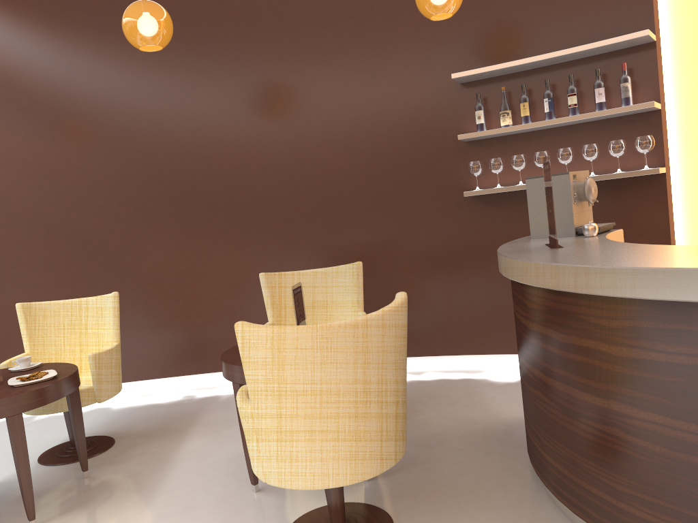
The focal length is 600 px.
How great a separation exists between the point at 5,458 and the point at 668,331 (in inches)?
162

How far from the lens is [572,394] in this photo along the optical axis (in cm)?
228

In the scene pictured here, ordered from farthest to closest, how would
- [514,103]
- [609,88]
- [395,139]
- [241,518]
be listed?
[395,139]
[514,103]
[609,88]
[241,518]

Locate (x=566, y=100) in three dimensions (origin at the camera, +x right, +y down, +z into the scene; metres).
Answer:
(1.56, -1.16, 4.34)

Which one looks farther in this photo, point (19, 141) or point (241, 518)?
point (19, 141)

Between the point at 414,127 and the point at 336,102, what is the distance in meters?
0.69

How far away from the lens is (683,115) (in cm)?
463

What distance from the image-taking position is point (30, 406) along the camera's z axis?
299cm

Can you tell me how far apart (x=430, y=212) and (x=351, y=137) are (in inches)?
35.1

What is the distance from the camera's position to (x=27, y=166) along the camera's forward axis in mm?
5186

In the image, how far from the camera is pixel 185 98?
202 inches

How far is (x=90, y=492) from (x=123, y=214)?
2.58m

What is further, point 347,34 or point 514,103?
point 347,34

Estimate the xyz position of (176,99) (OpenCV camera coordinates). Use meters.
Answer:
(-1.47, -1.37, 5.13)

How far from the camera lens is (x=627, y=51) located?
13.4ft

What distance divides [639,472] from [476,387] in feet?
7.69

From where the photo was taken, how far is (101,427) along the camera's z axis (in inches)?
177

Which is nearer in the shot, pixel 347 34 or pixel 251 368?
pixel 251 368

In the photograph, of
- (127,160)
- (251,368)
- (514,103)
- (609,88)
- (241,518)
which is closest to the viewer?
(251,368)

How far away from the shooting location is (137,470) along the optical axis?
3.58 metres

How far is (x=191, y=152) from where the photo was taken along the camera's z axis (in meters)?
5.16

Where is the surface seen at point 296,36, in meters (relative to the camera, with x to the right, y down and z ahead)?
(-0.43, -1.85, 4.96)

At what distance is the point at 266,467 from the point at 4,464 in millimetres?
2579
